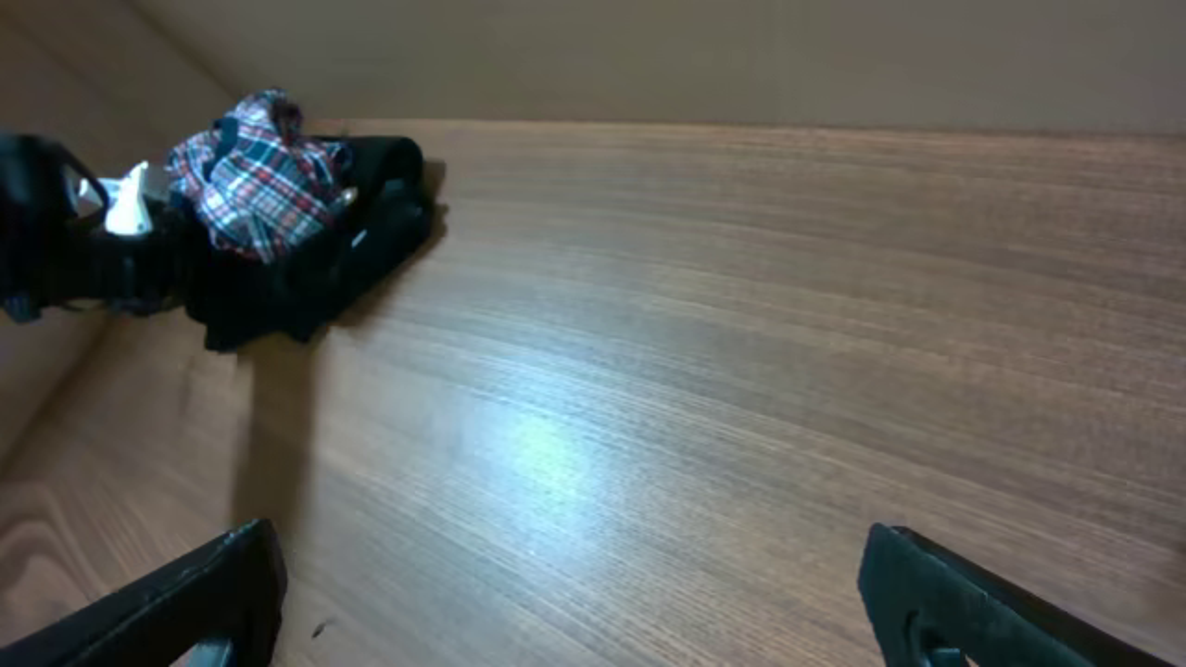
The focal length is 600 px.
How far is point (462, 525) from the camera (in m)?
0.426
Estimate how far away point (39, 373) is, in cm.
76.7
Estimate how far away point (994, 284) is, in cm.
35.1
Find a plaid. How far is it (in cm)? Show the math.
Location: (265, 201)
Edge pixels: (201, 221), (317, 141)
Apparent size = √((317 - 201)² + (221 - 141)²) = 141 px
Actual size ≈ 12.8 cm
Depth = focal length × actual size / apparent size = 600 × 12.8 / 141 = 54.5 cm
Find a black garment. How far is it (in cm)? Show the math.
Location: (252, 299)
Edge pixels: (205, 322), (421, 178)
Apparent size = √((421 - 205)² + (322 - 178)²) = 260 px
Actual size ≈ 27.2 cm
Depth = focal length × actual size / apparent size = 600 × 27.2 / 260 = 62.8 cm
